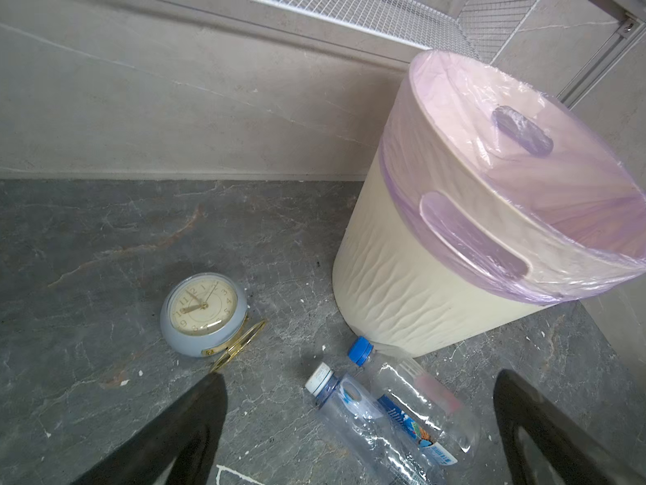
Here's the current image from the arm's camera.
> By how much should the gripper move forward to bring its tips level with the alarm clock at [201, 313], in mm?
172 mm.
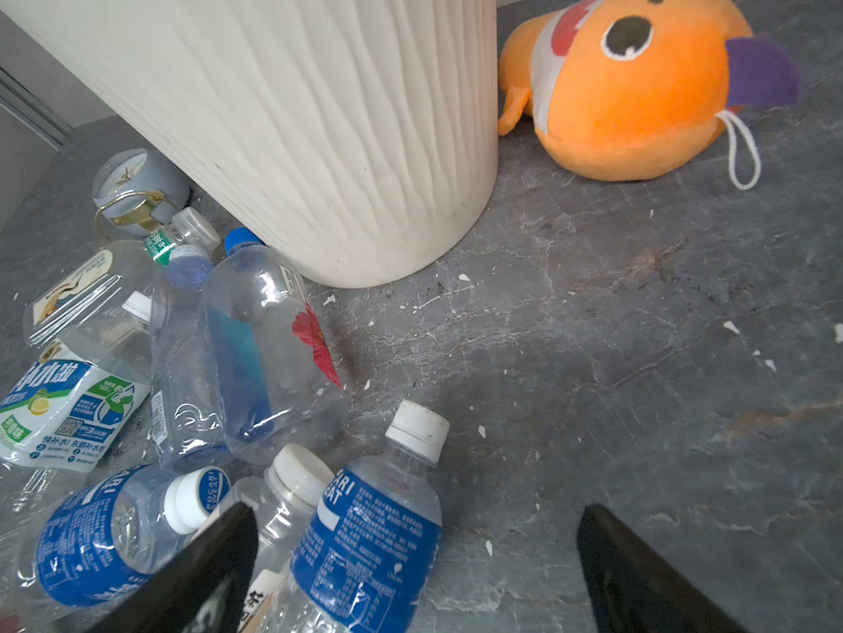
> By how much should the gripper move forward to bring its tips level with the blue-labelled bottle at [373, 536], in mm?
34 mm.
